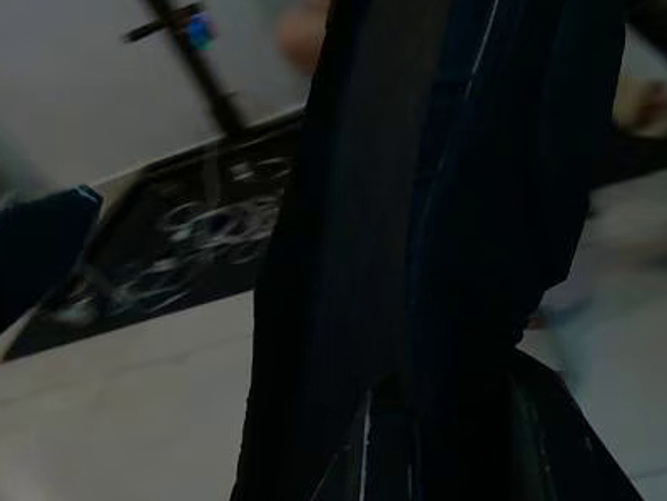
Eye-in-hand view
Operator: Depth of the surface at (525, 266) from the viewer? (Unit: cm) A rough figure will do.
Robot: Roughly 10 centimeters from the viewpoint.
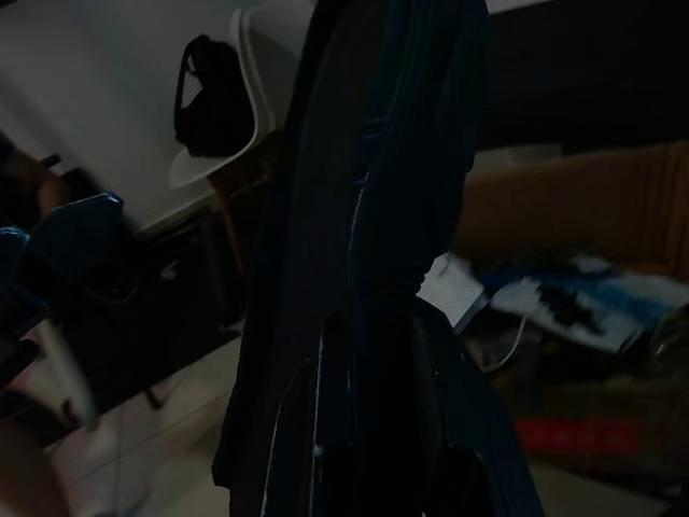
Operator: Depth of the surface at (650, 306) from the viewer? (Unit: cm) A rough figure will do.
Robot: Roughly 41 centimeters from the viewpoint.
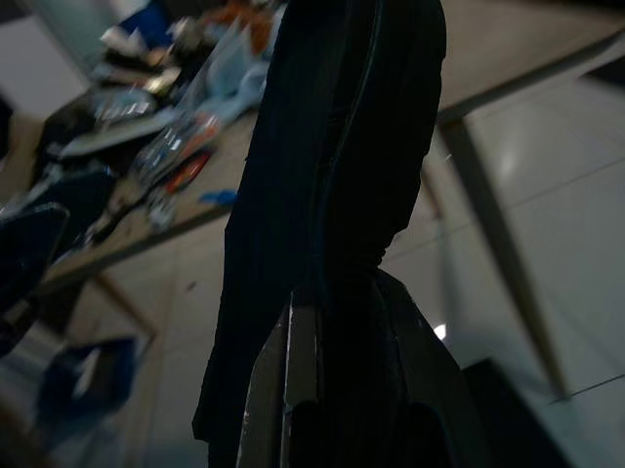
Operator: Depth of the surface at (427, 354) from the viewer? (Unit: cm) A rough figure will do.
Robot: Roughly 7 centimeters from the viewpoint.
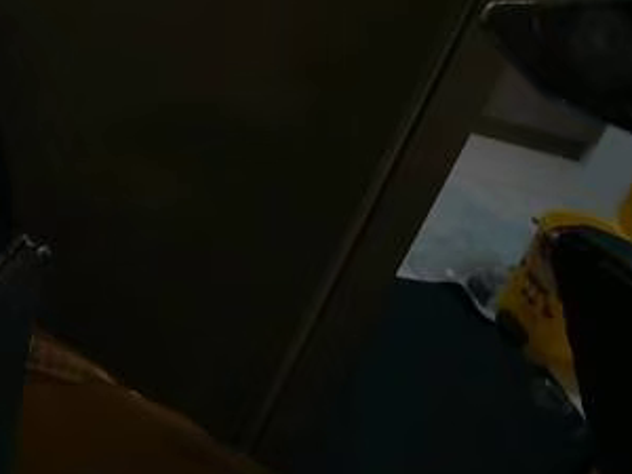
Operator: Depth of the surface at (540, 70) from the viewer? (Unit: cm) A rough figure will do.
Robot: Roughly 17 centimeters from the viewpoint.
